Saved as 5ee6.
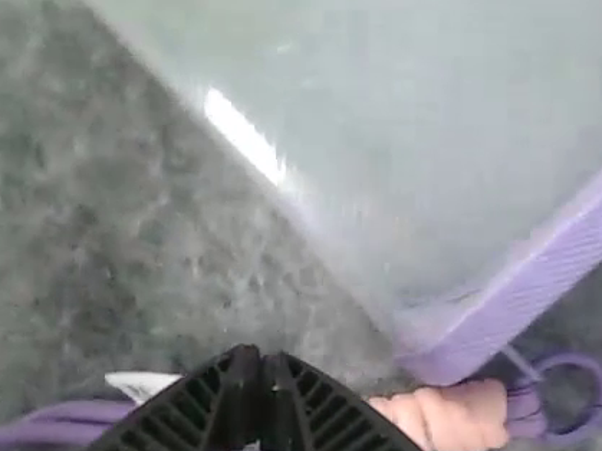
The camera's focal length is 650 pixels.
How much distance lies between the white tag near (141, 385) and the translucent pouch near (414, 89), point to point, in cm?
9.7 centimetres
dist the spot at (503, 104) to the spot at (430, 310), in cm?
4.9 centimetres
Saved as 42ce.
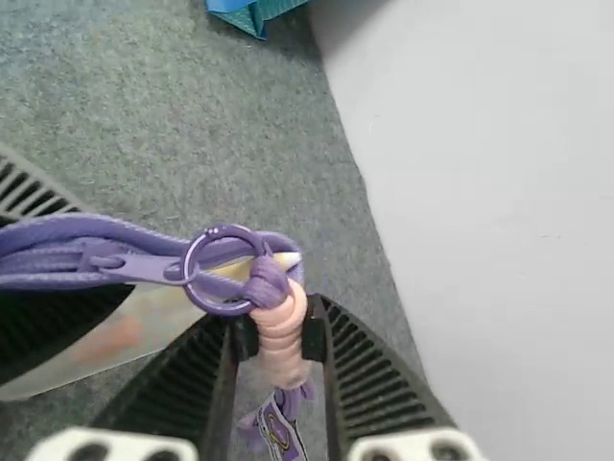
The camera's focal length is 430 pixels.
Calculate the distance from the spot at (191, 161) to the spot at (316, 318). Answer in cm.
32.9 centimetres
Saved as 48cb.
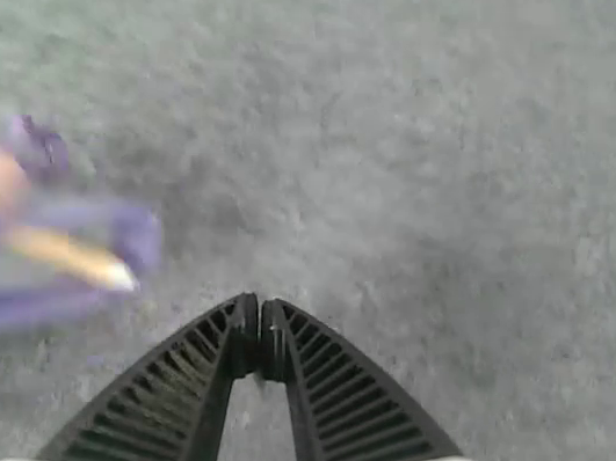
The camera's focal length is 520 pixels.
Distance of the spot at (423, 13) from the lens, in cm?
35.4 centimetres
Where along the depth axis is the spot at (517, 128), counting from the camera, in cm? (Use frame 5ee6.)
14.4 centimetres
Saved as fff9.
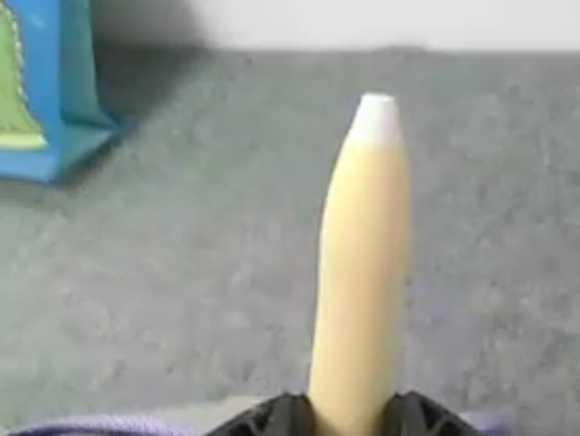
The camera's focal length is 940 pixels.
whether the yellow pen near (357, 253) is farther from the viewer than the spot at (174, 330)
No
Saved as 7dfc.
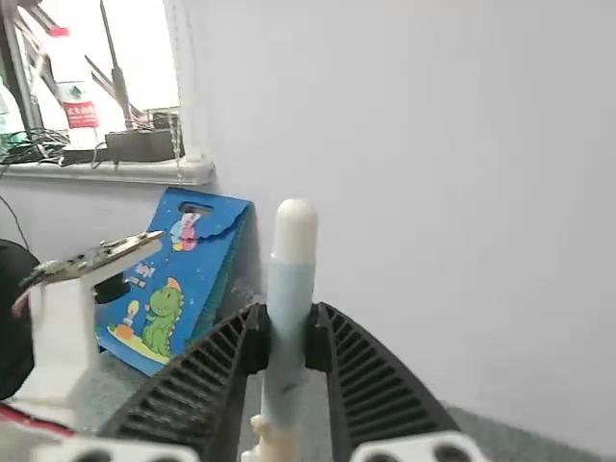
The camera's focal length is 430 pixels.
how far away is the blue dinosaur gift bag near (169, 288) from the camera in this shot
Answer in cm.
60.9 centimetres
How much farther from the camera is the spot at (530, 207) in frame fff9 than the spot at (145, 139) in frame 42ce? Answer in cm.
12.6 centimetres
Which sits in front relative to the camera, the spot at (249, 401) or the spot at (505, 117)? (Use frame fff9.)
The spot at (249, 401)
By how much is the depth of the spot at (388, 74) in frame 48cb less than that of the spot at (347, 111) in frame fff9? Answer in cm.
29.2 centimetres
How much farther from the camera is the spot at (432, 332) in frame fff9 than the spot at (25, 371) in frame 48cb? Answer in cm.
21.3 centimetres
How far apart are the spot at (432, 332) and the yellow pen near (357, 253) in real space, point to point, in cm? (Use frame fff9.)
36.4 centimetres
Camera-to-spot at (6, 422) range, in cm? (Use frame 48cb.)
25.5 centimetres
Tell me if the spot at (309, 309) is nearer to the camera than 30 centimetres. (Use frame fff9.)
No
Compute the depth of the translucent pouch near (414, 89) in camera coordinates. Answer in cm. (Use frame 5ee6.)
14.8 centimetres
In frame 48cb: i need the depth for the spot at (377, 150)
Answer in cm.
32.1 centimetres
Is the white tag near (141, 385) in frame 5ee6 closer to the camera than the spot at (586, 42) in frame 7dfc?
Yes
